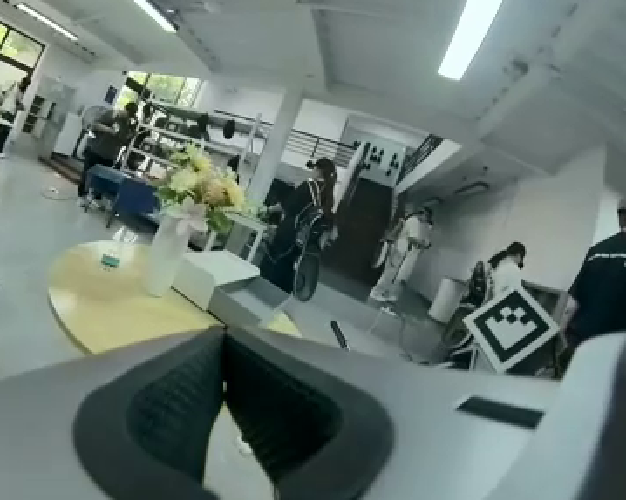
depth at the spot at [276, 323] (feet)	2.2
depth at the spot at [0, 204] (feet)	4.2
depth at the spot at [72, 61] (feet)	9.0
